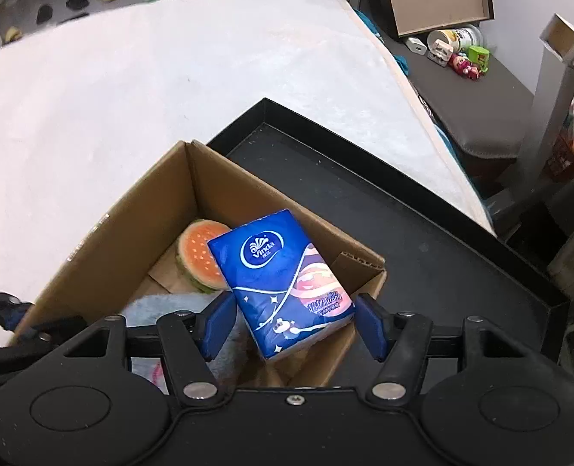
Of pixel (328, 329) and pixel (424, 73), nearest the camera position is pixel (328, 329).
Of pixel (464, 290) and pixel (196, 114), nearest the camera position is pixel (464, 290).
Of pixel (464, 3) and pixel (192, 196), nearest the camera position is pixel (192, 196).
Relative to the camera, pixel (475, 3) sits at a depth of 533 millimetres.
